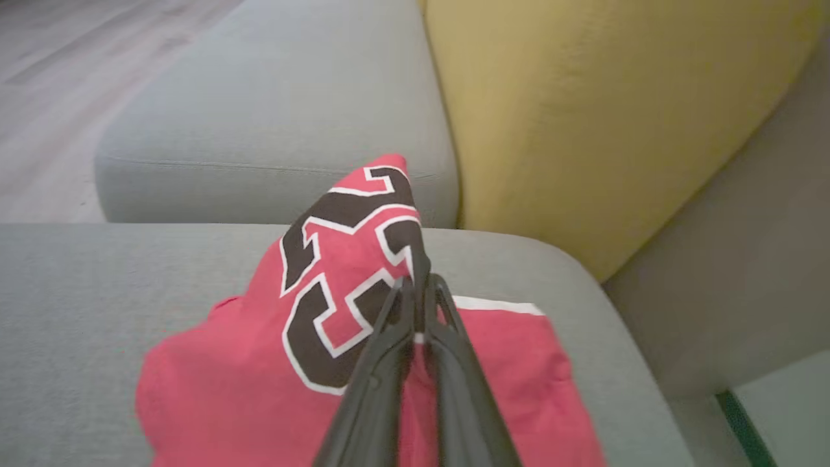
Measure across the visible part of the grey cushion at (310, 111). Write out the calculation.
Actual size ≈ 52.3 cm
Opposite edges: (127, 108), (444, 114)
Size in the image = √((444 − 127)² + (114 − 108)²) = 317 px
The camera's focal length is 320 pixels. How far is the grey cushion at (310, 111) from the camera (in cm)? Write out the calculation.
Distance from the camera = focal length × actual size ÷ size in the image = 320 × 52.3 ÷ 317 = 52.8 cm
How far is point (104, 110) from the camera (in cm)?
111.4
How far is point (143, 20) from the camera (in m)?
1.727
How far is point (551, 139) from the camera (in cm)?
37.9
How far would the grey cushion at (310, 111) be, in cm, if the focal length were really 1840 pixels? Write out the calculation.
Distance from the camera = focal length × actual size ÷ size in the image = 1840 × 52.3 ÷ 317 = 303.6 cm
